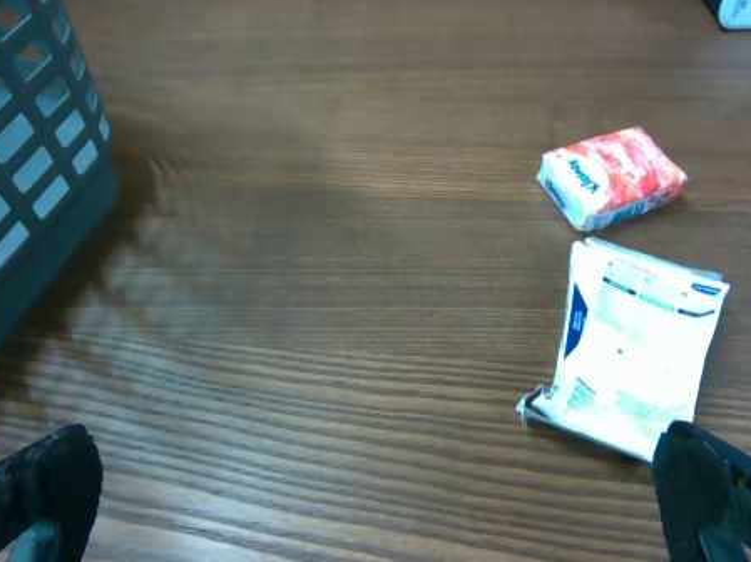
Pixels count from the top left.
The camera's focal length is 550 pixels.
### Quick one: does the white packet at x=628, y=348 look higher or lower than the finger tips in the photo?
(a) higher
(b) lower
(a)

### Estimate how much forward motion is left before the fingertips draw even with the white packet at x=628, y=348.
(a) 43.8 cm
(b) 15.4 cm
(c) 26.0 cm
(b)

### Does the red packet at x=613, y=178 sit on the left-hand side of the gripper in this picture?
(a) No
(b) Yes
(a)

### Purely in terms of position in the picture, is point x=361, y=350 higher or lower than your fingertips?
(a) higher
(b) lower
(a)

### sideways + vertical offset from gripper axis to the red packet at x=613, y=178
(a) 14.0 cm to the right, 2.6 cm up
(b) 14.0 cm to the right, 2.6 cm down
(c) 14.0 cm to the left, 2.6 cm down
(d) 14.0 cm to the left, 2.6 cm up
(b)

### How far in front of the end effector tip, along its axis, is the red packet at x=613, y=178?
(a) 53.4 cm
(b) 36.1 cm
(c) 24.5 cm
(c)

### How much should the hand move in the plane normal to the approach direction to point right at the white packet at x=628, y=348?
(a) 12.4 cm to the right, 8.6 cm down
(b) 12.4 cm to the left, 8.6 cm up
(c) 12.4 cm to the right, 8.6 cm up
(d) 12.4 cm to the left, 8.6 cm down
(a)

